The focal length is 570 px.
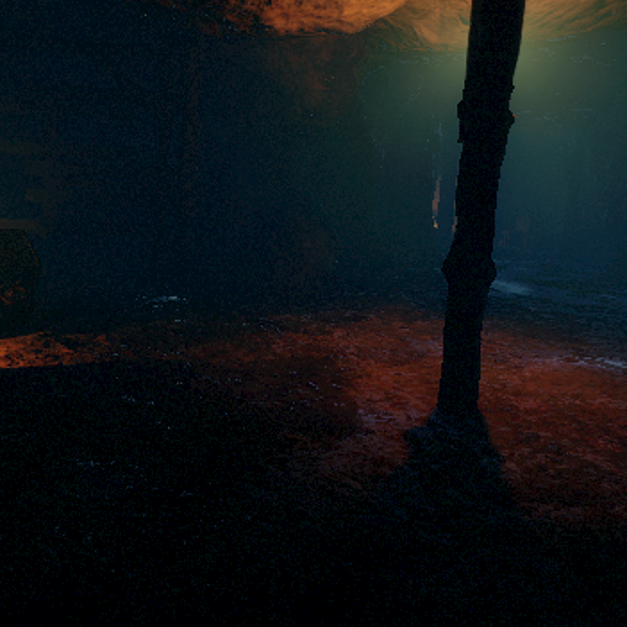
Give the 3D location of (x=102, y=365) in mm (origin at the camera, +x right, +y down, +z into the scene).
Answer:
(-2289, 545, 5966)

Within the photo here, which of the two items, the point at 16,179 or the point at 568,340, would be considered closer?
the point at 568,340

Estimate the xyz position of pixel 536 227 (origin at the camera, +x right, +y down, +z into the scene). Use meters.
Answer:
(8.19, -3.39, 22.89)

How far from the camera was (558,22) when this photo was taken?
8815mm

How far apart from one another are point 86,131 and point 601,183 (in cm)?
1545

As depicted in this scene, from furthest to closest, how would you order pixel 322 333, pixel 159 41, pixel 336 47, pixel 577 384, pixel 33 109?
pixel 336 47
pixel 159 41
pixel 33 109
pixel 322 333
pixel 577 384

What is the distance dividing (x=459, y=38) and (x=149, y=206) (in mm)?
5809

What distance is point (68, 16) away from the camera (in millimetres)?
9013

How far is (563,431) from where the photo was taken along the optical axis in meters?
5.71

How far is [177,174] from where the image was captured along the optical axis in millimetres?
9571

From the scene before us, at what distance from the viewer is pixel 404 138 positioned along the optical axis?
15.2 metres

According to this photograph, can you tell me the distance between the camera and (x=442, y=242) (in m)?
20.1

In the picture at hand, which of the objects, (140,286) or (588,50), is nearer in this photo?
(140,286)

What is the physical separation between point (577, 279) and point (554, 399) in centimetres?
1024

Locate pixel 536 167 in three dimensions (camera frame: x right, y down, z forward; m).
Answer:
(8.69, -6.00, 23.99)

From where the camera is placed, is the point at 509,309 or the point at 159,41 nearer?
the point at 159,41

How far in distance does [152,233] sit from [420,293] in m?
5.40

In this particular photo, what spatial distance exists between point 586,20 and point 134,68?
7.46 m

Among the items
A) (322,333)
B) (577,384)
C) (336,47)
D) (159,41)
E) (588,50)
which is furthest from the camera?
(588,50)

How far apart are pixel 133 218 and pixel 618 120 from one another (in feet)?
44.8

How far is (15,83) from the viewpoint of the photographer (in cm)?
930

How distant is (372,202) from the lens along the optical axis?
13.8 m

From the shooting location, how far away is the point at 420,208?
15.7 meters
